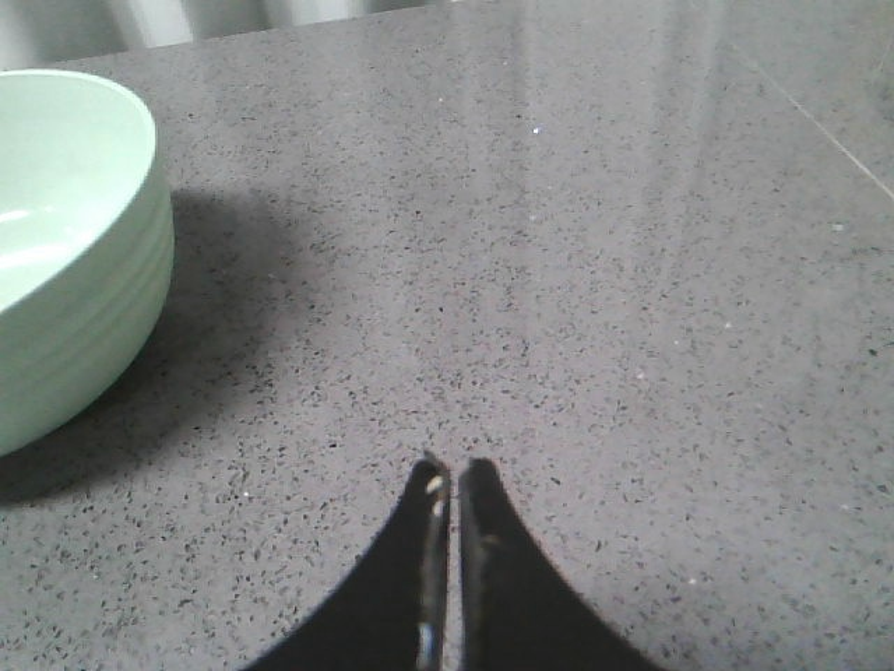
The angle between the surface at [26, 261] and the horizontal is 35 degrees.
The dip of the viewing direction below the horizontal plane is 46 degrees.
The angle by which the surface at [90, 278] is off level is 80 degrees.
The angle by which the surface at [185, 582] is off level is 0 degrees.
